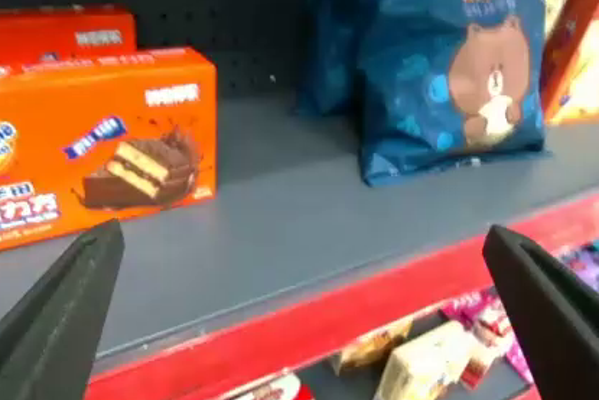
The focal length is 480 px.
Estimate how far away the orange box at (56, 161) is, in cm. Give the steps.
Physical size ≈ 10.8 cm
Opposite edges: (48, 62), (63, 232)
Apparent size = sqrt((63 - 48)^2 + (232 - 62)^2) = 171 px
Depth = focal length * physical size / apparent size = 480 * 10.8 / 171 = 30.3 cm
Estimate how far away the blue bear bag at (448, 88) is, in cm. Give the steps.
Physical size ≈ 14.9 cm
Opposite edges: (364, 88), (537, 88)
Apparent size = 537 - 364 = 173 px
Depth = focal length * physical size / apparent size = 480 * 14.9 / 173 = 41.3 cm
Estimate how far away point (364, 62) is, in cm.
42.0
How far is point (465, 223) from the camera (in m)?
0.365
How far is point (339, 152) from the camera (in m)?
0.452
